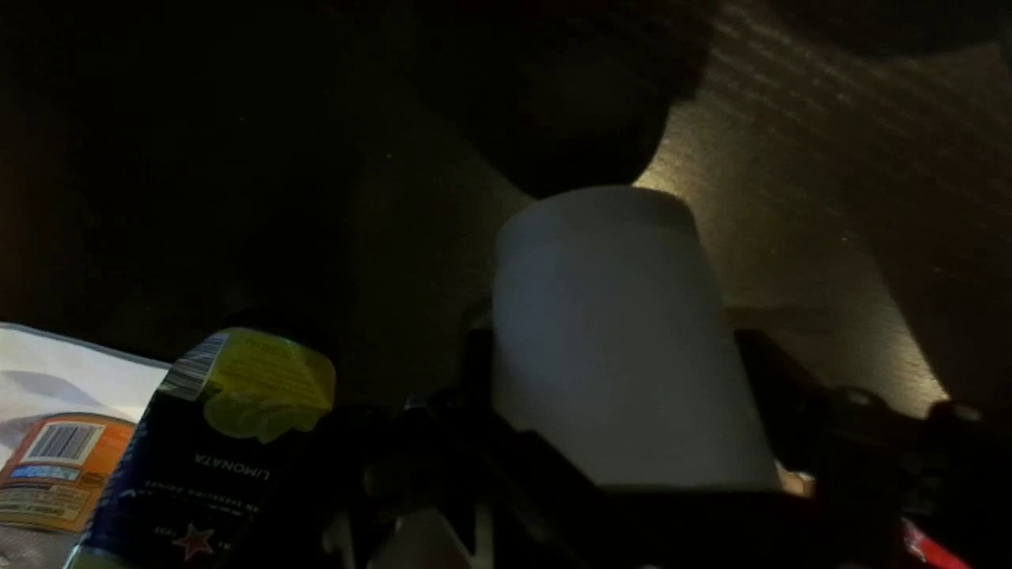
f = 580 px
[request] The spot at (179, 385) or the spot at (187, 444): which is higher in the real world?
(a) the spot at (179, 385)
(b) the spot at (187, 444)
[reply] (b)
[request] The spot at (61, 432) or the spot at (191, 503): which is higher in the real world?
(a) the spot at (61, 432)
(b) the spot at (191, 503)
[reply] (b)
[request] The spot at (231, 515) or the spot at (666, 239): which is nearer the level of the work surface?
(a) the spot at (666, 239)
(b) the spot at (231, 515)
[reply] (a)
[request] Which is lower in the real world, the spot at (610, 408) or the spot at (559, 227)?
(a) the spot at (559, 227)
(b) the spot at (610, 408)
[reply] (a)
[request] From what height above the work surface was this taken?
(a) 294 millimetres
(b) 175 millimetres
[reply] (b)
